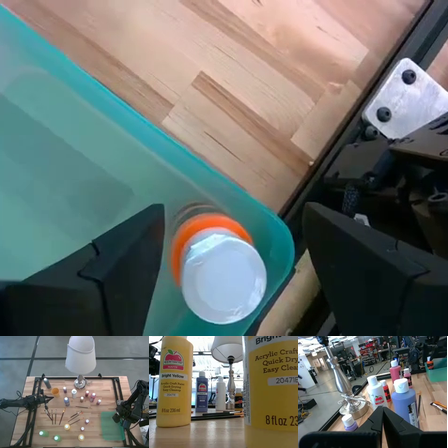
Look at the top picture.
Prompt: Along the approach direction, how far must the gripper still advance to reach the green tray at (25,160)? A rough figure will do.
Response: 7 centimetres

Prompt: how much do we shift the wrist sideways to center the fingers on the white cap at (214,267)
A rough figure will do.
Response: 1 centimetre to the left

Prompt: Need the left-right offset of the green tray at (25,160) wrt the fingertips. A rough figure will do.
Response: 12 centimetres to the left

